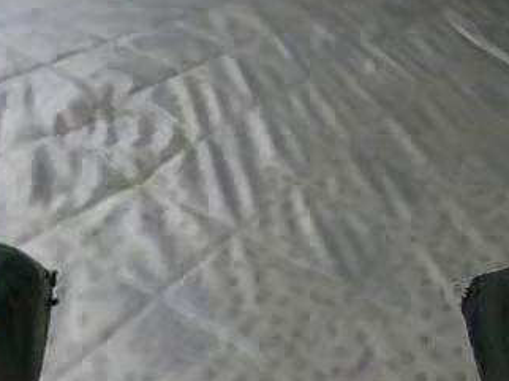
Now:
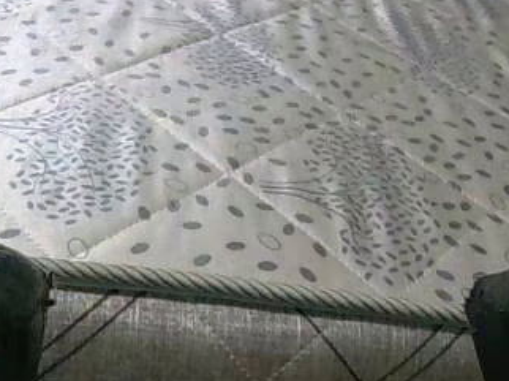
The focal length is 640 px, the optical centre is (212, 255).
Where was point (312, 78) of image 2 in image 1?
[254, 337]
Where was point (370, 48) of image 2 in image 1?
[304, 277]
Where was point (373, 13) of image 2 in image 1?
[300, 227]
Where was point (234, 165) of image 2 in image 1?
out of view
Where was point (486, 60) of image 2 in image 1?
[412, 265]
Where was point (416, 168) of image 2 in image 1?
out of view
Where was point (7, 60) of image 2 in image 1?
out of view
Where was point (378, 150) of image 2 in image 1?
out of view
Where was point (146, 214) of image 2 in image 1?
out of view
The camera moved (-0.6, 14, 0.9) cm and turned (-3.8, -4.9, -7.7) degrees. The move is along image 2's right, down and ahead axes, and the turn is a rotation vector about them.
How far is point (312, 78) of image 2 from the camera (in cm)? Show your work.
In image 1: (254, 337)
Lens distortion: small
With the camera's turn undone = (254, 337) rotated by (3.8, 4.9, 7.7) degrees = (300, 303)
Disparity in y = 303 − 78 = 225 px
Pixels from centre = 303 − 255 = 48 px
Depth = (focal length × move down − pixels from centre × move ahead) ÷ disparity = (640 × 14 − 48 × 0.9) ÷ 225 = (8960 − 43.2) ÷ 225 = 8916.8 ÷ 225 = 39.6 cm
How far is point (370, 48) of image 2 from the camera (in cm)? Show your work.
In image 1: (304, 277)
Lens distortion: small
With the camera's turn undone = (304, 277) rotated by (3.8, 4.9, 7.7) degrees = (359, 251)
Disparity in y = 251 − 48 = 203 px
Pixels from centre = 251 − 255 = -4 px
Depth = (focal length × move down − pixels from centre × move ahead) ÷ disparity = (640 × 14 − (-4) × 0.9) ÷ 203 = (8960 − (-3.6)) ÷ 203 = 8963.6 ÷ 203 = 44.2 cm
